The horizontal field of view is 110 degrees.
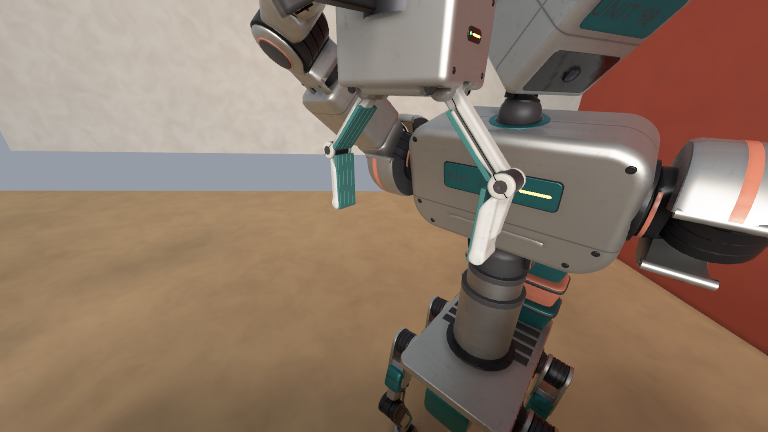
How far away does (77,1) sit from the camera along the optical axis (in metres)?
4.63

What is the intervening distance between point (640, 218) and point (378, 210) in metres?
2.80

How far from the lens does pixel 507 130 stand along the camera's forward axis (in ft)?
1.50

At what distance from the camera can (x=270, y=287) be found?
1.86m

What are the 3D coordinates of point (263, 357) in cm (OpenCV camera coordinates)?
(-61.1, 71.7, 136.7)

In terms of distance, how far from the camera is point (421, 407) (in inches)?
45.94

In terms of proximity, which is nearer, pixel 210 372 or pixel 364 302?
pixel 210 372

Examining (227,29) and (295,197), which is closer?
(295,197)

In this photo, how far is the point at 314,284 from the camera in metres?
1.90

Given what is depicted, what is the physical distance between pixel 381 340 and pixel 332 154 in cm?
142.2

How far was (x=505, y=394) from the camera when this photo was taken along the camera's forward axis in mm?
672

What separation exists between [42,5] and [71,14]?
42.8 centimetres

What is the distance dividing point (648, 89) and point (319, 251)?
287.0cm

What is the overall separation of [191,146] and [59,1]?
2.86 metres

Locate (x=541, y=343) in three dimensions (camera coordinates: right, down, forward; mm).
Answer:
(476, 386, 815)

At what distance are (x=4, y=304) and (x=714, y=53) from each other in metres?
4.63

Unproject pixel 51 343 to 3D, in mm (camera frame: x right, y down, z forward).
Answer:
(-1738, 667, 1410)

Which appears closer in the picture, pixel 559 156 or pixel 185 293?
pixel 559 156

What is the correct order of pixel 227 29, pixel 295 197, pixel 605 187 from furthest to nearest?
pixel 227 29, pixel 295 197, pixel 605 187

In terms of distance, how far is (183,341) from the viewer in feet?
4.73

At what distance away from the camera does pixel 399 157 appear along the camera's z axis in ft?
2.18

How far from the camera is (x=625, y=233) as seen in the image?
1.338ft

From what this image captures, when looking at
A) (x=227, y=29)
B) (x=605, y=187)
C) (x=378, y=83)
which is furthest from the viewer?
(x=227, y=29)
